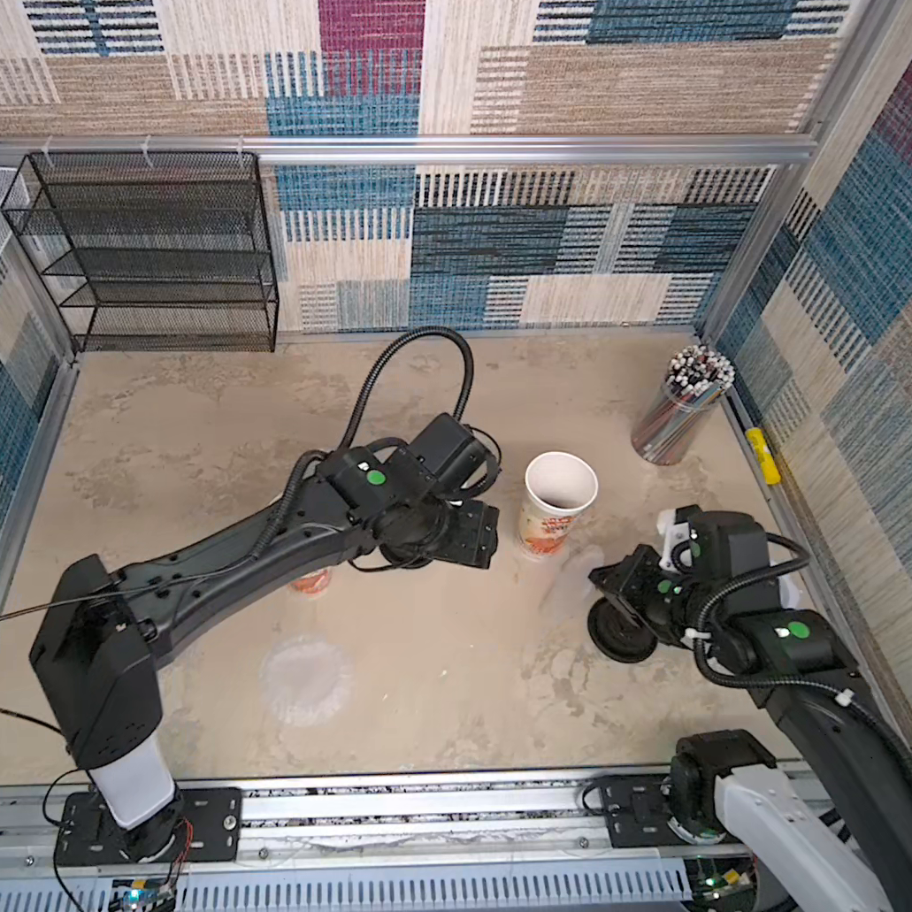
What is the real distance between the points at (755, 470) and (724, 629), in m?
0.577
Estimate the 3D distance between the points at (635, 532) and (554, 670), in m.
0.248
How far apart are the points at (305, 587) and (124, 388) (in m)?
0.517
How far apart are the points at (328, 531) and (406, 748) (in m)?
0.435
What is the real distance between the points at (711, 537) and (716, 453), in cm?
50.1
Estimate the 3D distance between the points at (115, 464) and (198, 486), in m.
0.145
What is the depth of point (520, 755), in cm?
79.8
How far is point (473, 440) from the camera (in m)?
0.607
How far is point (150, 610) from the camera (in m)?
0.448
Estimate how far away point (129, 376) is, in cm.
118.8
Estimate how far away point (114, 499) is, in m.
1.026
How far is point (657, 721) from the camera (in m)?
0.821
